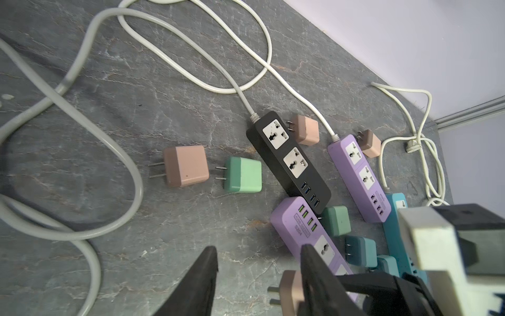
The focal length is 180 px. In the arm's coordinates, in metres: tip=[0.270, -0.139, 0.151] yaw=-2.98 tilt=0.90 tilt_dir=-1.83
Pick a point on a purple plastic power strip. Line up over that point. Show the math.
Purple plastic power strip: pixel (348, 157)
Where the gripper would land: (199, 237)
Error right in the picture ~ 0.243 m
Error up in the picture ~ 0.119 m
Picture right, in the arm's axes = (cos(yaw), sin(yaw)) = (cos(-2.98), sin(-2.98)) = (-0.987, -0.161)
Picture up, in the arm's axes = (-sin(yaw), cos(yaw)) = (0.161, -0.987)
Move = error right * picture right + error up * picture up = 0.243 * (-0.987, -0.161) + 0.119 * (0.161, -0.987) = (-0.221, -0.157) m
New position = tip + move = (0.270, -0.139) + (-0.221, -0.157) = (0.049, -0.296) m
Distance to move = sqrt((-0.221)**2 + (-0.157)**2) = 0.271 m
Lined up to begin with (within 0.02 m)? 0.271 >= 0.02, so no
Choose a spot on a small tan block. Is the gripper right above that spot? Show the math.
Small tan block: pixel (186, 167)
Where the gripper would land: (199, 237)
Error right in the picture ~ -0.026 m
Error up in the picture ~ 0.071 m
Picture right, in the arm's axes = (cos(yaw), sin(yaw)) = (cos(-2.98), sin(-2.98)) = (-0.987, -0.161)
Picture up, in the arm's axes = (-sin(yaw), cos(yaw)) = (0.161, -0.987)
Move = error right * picture right + error up * picture up = -0.026 * (-0.987, -0.161) + 0.071 * (0.161, -0.987) = (0.037, -0.066) m
New position = tip + move = (0.270, -0.139) + (0.037, -0.066) = (0.307, -0.205) m
Distance to move = sqrt(0.037**2 + (-0.066)**2) = 0.076 m
Lined up (within 0.02 m)? 0.076 >= 0.02, so no
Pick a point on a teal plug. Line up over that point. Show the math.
Teal plug: pixel (242, 173)
Where the gripper would land: (199, 237)
Error right in the picture ~ 0.042 m
Error up in the picture ~ 0.071 m
Picture right, in the arm's axes = (cos(yaw), sin(yaw)) = (cos(-2.98), sin(-2.98)) = (-0.987, -0.161)
Picture up, in the arm's axes = (-sin(yaw), cos(yaw)) = (0.161, -0.987)
Move = error right * picture right + error up * picture up = 0.042 * (-0.987, -0.161) + 0.071 * (0.161, -0.987) = (-0.030, -0.077) m
New position = tip + move = (0.270, -0.139) + (-0.030, -0.077) = (0.240, -0.216) m
Distance to move = sqrt((-0.030)**2 + (-0.077)**2) = 0.083 m
Lined up to begin with (within 0.02 m)? 0.083 >= 0.02, so no
